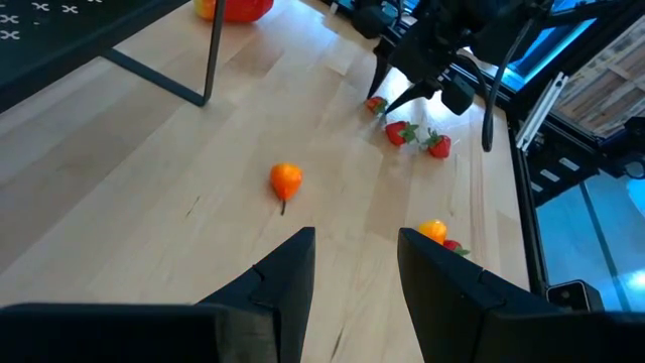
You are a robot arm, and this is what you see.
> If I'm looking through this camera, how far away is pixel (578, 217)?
87.7 inches
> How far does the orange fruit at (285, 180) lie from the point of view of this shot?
12.6 inches
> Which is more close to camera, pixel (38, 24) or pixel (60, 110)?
Pixel (38, 24)
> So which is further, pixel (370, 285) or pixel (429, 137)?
Pixel (429, 137)
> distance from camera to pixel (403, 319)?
12.3 inches
